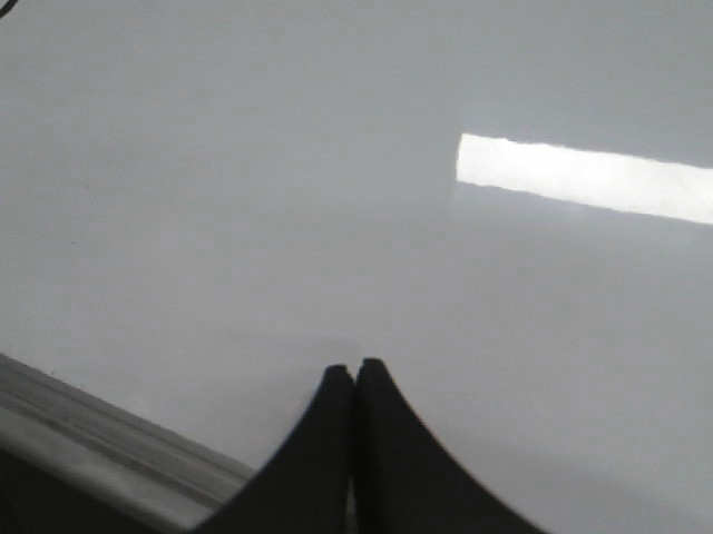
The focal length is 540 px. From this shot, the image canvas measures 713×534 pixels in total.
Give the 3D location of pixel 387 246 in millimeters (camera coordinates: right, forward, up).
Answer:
(7, 154, 3)

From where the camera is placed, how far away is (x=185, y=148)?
169 millimetres

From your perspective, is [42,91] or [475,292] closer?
[475,292]

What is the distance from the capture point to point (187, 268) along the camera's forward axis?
0.16 metres

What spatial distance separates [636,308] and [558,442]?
0.04 m

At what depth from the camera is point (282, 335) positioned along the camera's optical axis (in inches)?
5.95

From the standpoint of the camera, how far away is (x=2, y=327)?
0.534 ft

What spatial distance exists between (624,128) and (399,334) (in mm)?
82

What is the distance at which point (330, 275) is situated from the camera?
0.508ft

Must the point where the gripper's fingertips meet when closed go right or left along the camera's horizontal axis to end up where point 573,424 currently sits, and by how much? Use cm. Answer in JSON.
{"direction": "right", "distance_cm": 5.0}

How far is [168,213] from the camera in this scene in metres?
0.16

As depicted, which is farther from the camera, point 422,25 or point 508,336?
point 422,25

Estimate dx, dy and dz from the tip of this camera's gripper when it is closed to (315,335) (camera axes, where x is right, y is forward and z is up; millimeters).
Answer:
(-13, 33, 10)

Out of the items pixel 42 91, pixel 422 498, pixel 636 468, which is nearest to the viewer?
pixel 422 498

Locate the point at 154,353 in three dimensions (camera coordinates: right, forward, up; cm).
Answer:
(-5.7, 15.3, -2.7)

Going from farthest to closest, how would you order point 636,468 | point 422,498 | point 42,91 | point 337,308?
point 42,91
point 337,308
point 636,468
point 422,498

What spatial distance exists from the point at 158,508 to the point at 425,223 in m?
0.10

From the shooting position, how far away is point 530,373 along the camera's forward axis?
13.6 cm

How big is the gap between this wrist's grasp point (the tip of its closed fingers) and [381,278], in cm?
4.1

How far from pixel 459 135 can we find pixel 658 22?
0.06m

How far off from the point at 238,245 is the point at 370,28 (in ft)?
0.26

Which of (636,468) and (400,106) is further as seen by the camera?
(400,106)

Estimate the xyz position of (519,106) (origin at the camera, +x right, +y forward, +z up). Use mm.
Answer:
(45, 155, 42)

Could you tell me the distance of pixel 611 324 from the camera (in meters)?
0.14

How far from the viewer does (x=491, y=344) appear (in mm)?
139

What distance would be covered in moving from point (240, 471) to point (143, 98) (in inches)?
4.67

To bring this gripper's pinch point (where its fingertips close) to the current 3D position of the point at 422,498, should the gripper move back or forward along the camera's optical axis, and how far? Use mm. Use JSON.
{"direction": "back", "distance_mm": 49}
